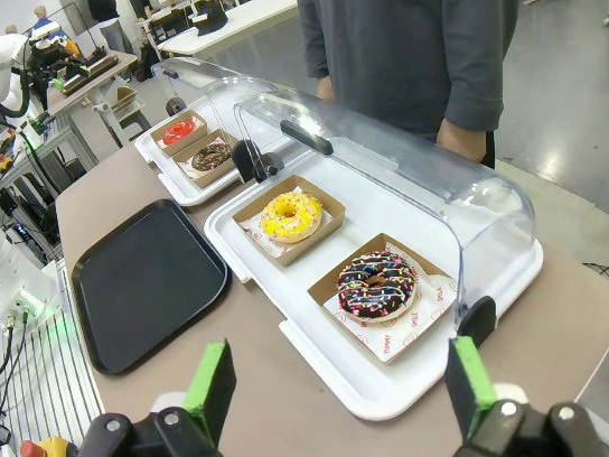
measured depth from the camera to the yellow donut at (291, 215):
60.5 cm
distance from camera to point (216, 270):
60.9 cm
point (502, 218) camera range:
32.3 cm
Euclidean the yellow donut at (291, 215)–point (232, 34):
128.5 cm
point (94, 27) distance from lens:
430.1 cm
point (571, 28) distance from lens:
253.4 cm
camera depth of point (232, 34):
156.4 cm
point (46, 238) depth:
229.1 cm
